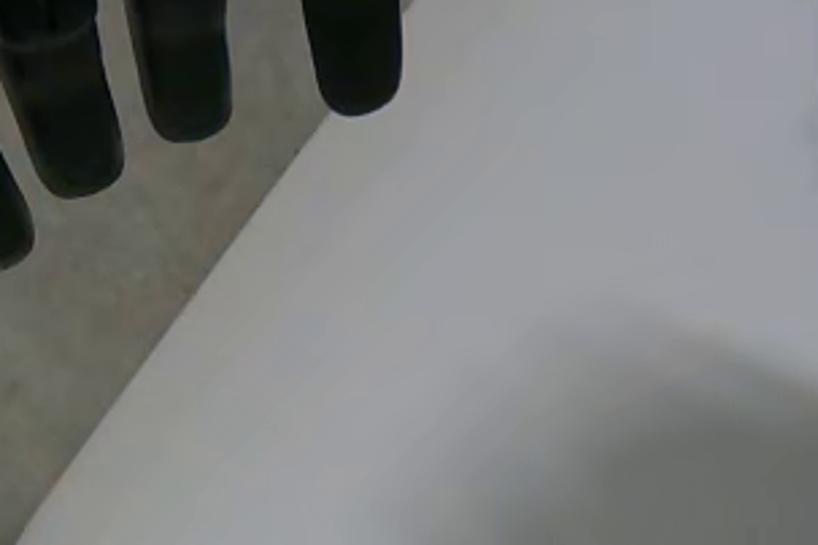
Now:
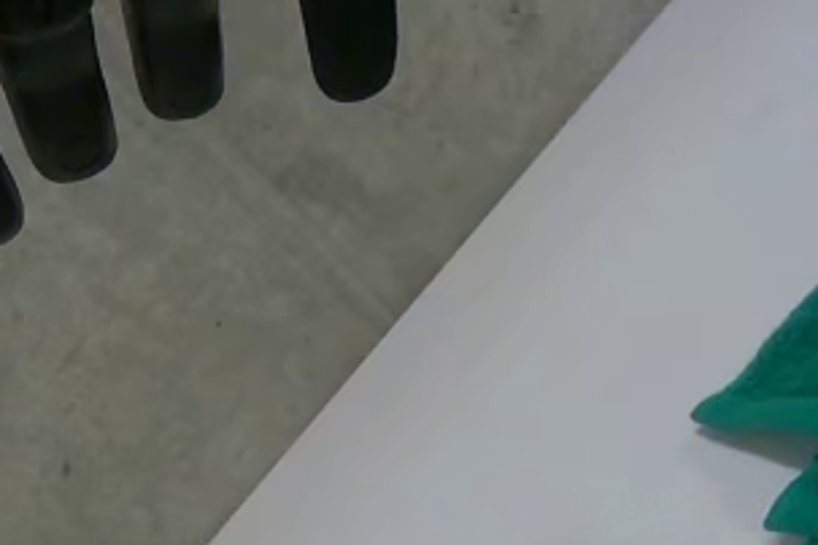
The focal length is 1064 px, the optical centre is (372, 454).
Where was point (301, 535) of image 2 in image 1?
[457, 47]
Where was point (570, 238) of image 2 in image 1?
out of view
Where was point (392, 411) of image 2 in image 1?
out of view
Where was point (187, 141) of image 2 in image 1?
out of view
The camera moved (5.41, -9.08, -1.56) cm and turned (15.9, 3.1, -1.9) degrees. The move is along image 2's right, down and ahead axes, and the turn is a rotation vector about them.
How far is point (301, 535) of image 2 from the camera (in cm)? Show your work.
Match in image 1: (457, 47)
Lens distortion: small
Without the rotation = (457, 47) rotated by (-15.9, -3.1, 1.9) degrees = (403, 363)
Shift in y = 363 − 535 = -172 px
Pixels from centre = 363 − 454 = -91 px
Depth = (focal length × move down − pixels from centre × move ahead) / shift = (1064 × (-9.08) − (-91) × (-1.56)) / (-172) = (-9661.12 − 141.96) / (-172) = -9803.08 / (-172) = 57.0 cm
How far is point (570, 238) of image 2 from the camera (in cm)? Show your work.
Match in image 1: out of view, so can't triangulate
Depth by eye ≈ 56.2 cm
